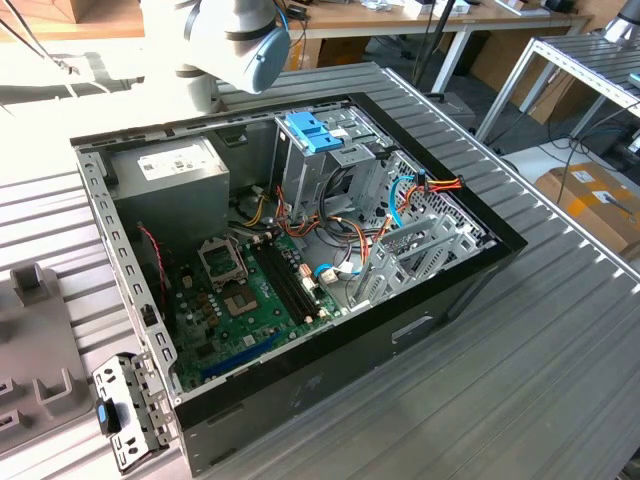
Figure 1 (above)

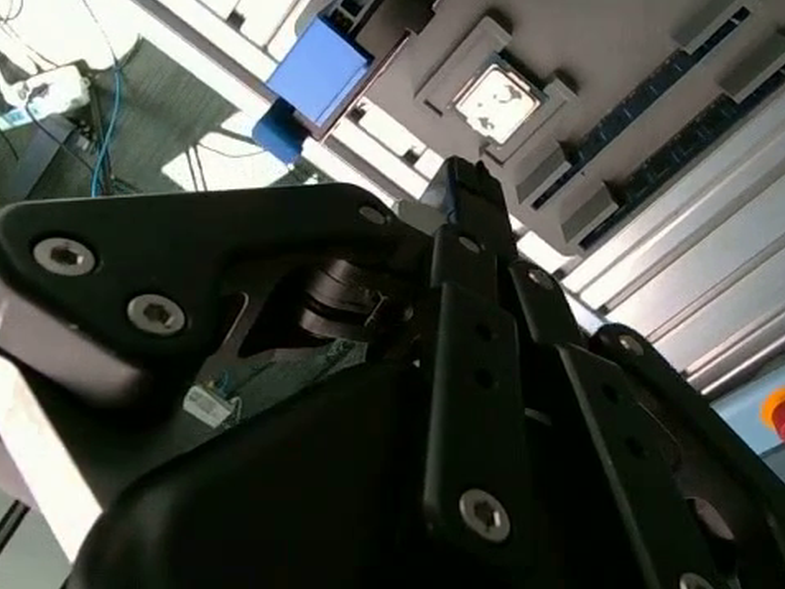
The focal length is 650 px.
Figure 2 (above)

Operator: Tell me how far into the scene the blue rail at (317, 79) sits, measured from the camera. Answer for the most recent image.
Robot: 7.5 in.
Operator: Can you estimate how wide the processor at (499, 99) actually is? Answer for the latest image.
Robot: 1.4 in.
